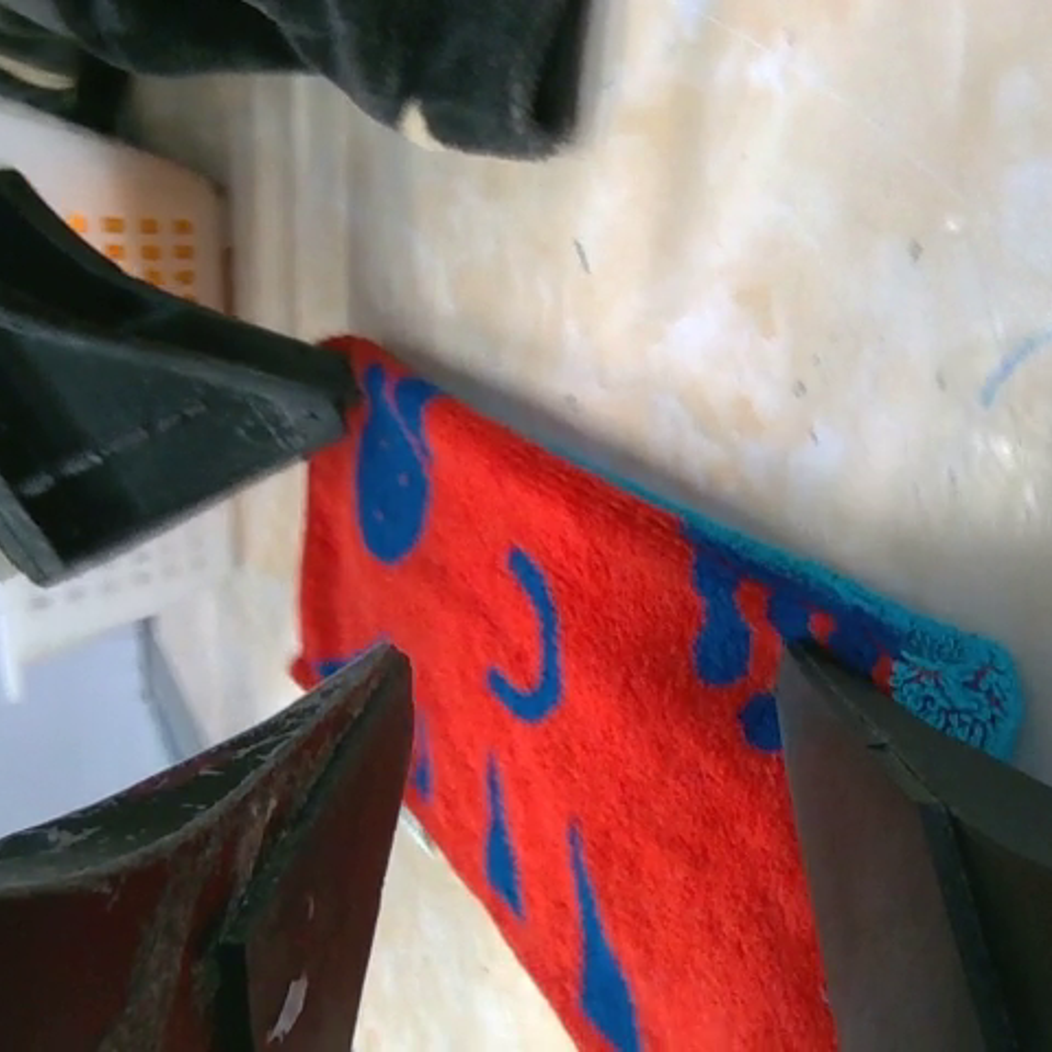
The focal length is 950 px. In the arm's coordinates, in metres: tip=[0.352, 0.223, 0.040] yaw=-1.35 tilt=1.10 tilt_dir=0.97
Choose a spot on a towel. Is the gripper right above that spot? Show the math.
Towel: pixel (590, 614)
Going straight down, the gripper lands at: (703, 641)
Gap right in the picture ≈ -0.031 m
Gap up in the picture ≈ -0.002 m
Picture right, in the arm's axes = (cos(yaw), sin(yaw)) = (cos(-1.35), sin(-1.35)) = (0.219, -0.976)
Picture up, in the arm's axes = (-sin(yaw), cos(yaw)) = (0.976, 0.219)
Move = gap right · picture right + gap up · picture up = -0.031 · (0.219, -0.976) + (-0.002) · (0.976, 0.219) = (-0.009, 0.030) m
Goal = tip + move = (0.352, 0.223) + (-0.009, 0.030) = (0.343, 0.253) m
Distance to move = √((-0.009)² + 0.030²) = 0.031 m
Lined up (within 0.02 m)? 0.031 ≥ 0.02, so no
